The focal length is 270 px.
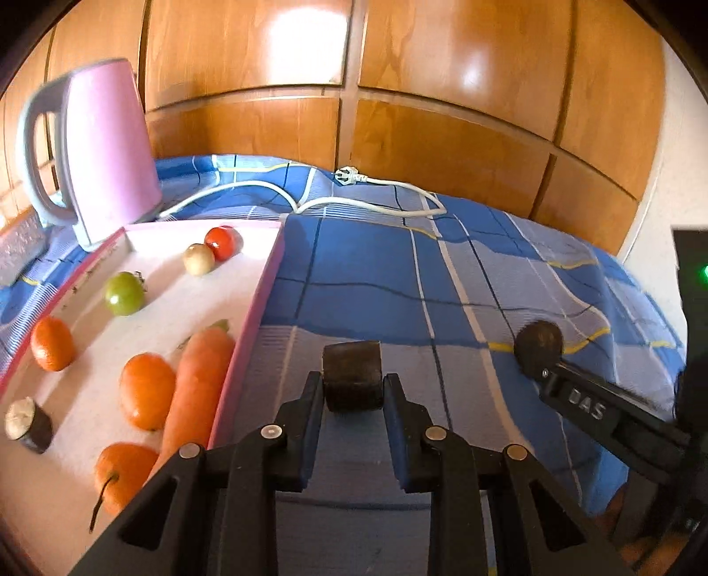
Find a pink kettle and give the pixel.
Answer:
(106,151)

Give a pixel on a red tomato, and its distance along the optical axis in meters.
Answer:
(220, 242), 0.201 meters

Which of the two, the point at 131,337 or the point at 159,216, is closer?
the point at 131,337

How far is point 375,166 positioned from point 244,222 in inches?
10.68

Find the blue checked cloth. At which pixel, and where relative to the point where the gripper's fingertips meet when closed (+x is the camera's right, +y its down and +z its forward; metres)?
(443, 275), offset (0.085, -0.065, 0.110)

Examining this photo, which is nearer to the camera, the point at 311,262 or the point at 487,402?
the point at 487,402

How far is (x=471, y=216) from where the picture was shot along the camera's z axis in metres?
0.349

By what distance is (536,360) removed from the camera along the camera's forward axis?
5.96 inches

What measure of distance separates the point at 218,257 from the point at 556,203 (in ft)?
1.924

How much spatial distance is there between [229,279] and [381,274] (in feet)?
0.402

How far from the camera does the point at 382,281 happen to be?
21.9cm

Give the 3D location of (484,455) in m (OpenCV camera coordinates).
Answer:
(0.041, 0.046, 0.068)

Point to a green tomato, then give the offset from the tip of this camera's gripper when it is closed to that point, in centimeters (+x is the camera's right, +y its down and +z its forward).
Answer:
[125,293], offset (-15.7, -4.4, 1.0)

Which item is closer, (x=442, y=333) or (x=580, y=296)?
(x=442, y=333)

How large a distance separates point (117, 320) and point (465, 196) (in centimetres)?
50.8

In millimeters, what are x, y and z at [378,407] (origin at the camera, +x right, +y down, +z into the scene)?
(12, 46, 118)

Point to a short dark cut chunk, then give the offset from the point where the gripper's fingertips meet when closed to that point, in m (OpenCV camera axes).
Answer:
(352, 377), offset (0.001, -0.005, -0.015)

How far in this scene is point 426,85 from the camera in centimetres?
29.6

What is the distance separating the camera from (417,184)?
0.412 meters

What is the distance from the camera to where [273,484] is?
6.2 centimetres

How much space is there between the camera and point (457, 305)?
0.697ft

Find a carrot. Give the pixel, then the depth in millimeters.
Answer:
(195,390), 96 millimeters

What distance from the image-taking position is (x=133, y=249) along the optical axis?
212 millimetres
